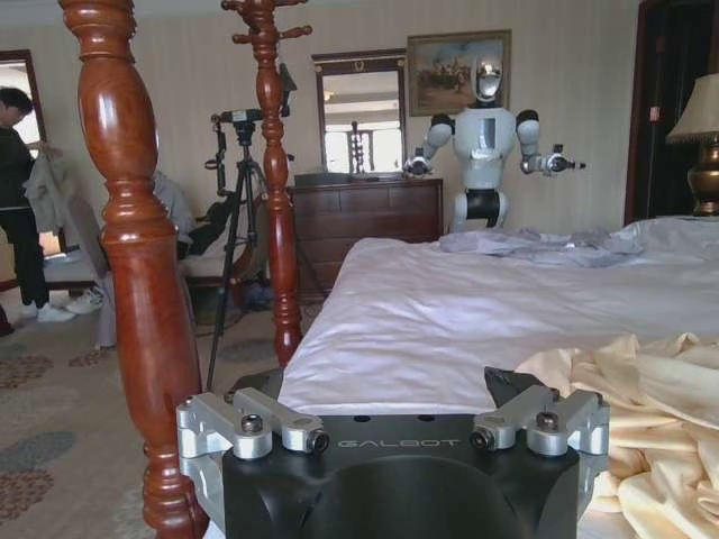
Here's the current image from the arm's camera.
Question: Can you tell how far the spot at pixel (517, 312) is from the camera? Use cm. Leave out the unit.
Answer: 80.6

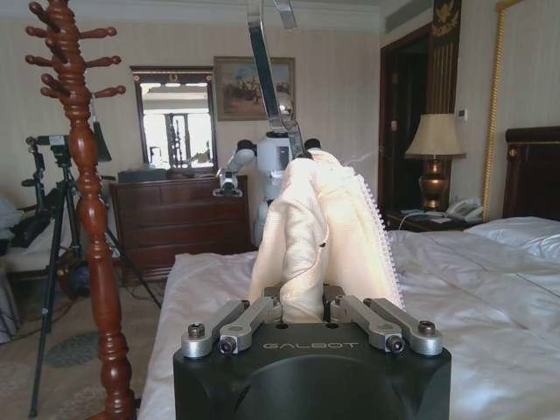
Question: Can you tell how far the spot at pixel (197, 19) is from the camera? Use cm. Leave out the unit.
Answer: 321.5

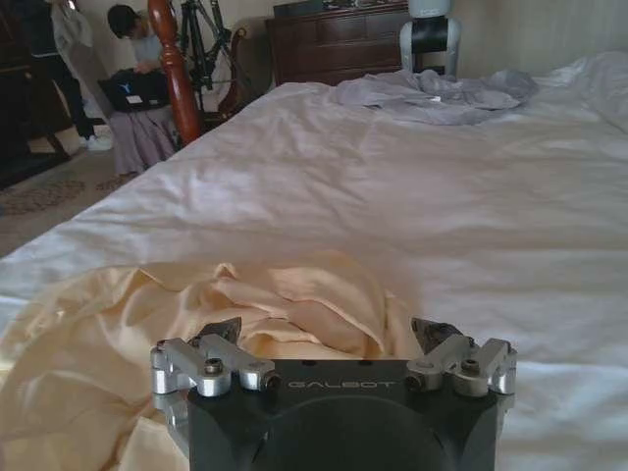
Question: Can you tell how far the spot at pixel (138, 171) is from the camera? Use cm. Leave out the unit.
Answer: 280.4

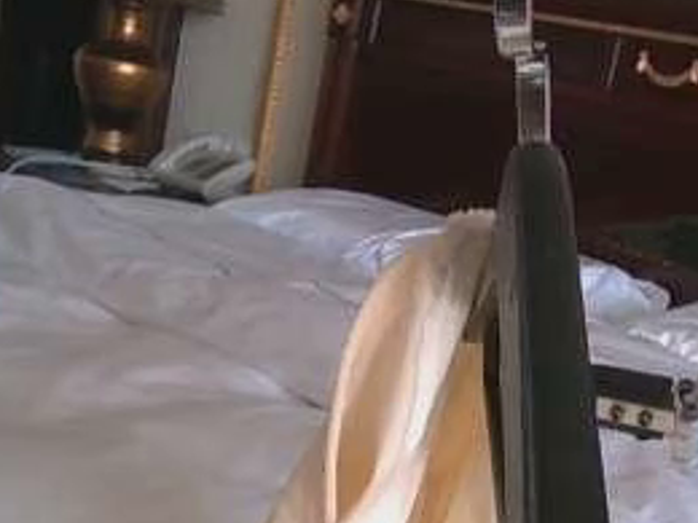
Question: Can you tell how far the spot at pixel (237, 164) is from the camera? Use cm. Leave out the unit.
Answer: 250.7

